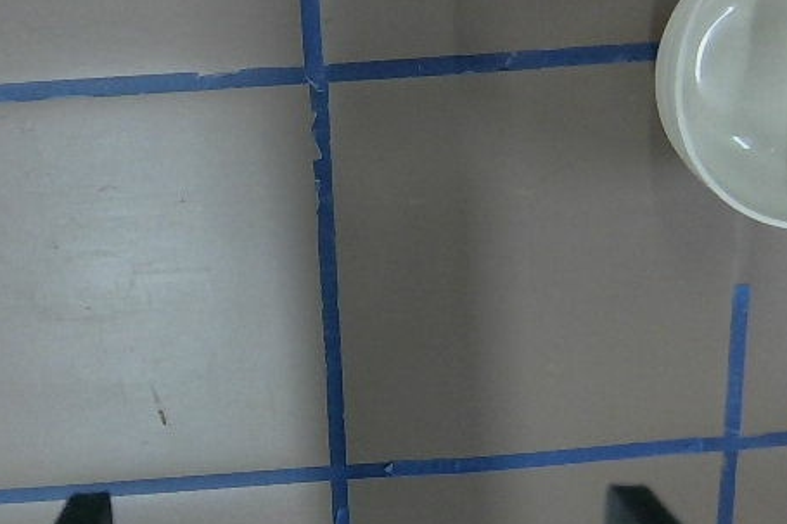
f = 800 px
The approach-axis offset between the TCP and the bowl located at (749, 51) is 28.7 cm.
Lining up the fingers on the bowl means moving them 23.2 cm to the right and 11.6 cm up.
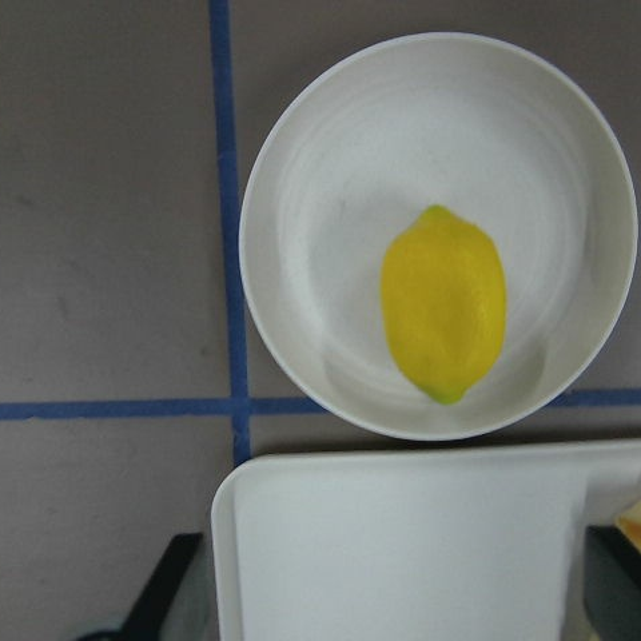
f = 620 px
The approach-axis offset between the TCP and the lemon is 12.3 cm.
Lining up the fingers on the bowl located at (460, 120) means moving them 4.5 cm to the right and 14.1 cm up.
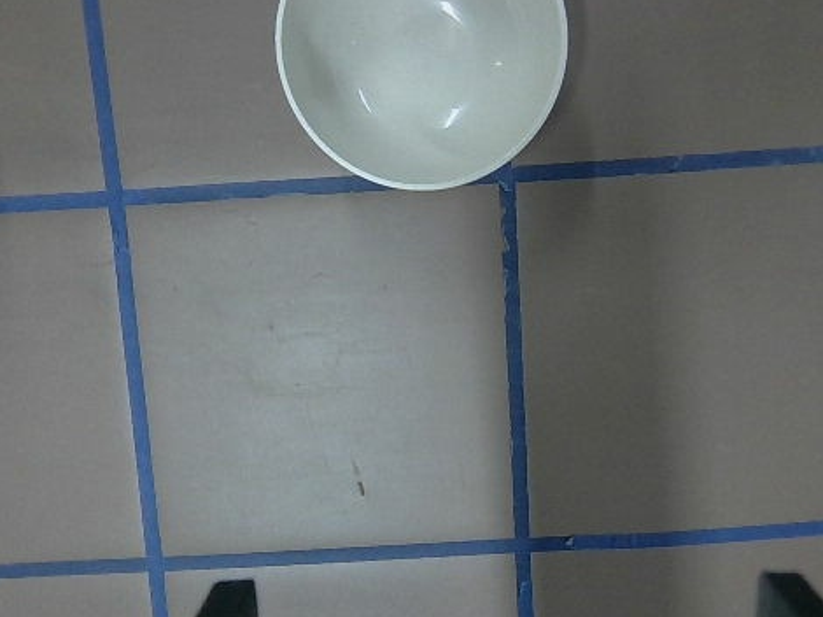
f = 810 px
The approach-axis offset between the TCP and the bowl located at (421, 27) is 34.3 cm.
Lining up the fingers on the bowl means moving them 2.6 cm to the left and 18.2 cm up.
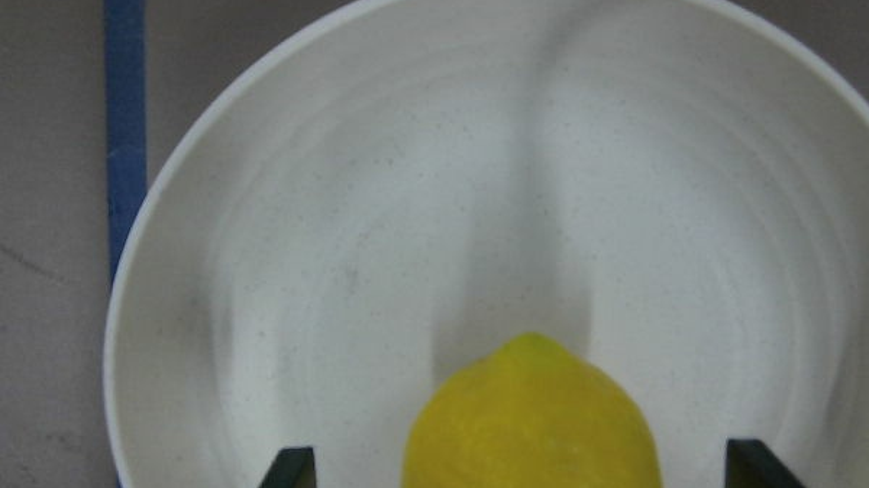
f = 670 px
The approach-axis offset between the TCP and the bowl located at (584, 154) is 1.4 cm.
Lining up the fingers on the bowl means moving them 1.7 cm to the right and 7.2 cm up.
